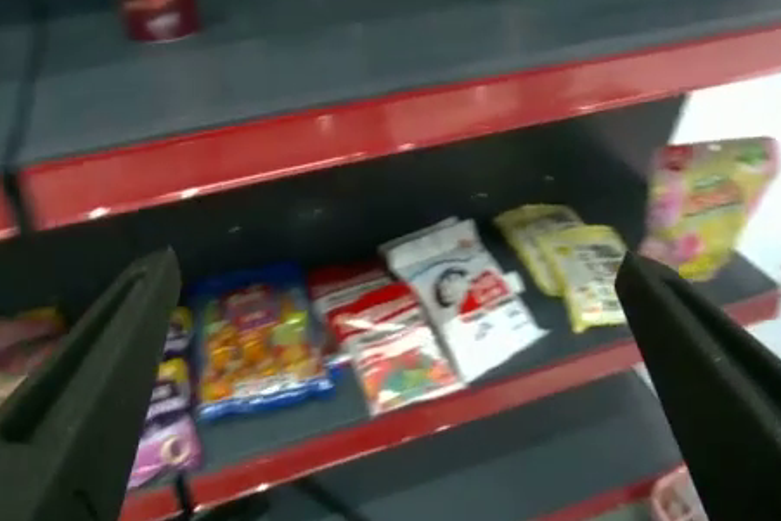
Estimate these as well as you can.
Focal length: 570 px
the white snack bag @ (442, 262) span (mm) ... 199
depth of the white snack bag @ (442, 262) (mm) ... 763
